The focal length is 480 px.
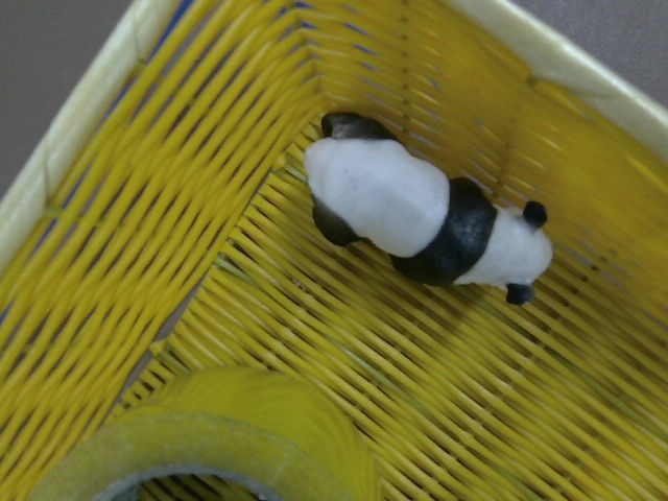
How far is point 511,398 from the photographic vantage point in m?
0.171

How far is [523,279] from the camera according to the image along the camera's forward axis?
0.141 metres

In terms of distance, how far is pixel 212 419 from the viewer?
0.136 meters

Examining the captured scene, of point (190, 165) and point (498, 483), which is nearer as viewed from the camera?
point (190, 165)

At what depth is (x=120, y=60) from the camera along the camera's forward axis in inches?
4.78

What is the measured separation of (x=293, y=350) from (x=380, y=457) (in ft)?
0.165

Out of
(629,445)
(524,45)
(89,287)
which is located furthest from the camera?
(629,445)

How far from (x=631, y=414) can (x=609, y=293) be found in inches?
1.69

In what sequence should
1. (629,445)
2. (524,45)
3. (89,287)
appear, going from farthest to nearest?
1. (629,445)
2. (89,287)
3. (524,45)

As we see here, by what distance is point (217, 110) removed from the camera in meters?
0.144

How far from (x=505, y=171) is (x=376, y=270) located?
56mm

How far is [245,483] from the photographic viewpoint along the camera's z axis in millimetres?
133

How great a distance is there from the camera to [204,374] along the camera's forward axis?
172 millimetres

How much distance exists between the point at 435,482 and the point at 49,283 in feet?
0.474

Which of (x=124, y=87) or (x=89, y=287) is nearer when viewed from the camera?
(x=124, y=87)

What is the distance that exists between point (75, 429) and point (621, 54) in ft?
0.785

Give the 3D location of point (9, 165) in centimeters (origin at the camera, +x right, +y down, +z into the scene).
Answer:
(-12.8, -3.3, 19.0)

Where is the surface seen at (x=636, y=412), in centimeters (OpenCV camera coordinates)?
(10.5, 5.7, 16.7)

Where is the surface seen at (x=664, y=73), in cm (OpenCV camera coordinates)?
(12.0, -6.4, 17.4)

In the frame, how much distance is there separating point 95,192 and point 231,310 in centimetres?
6.6

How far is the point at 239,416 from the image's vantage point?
0.147m

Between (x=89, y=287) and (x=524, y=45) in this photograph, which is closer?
(x=524, y=45)

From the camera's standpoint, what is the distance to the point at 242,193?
173 mm
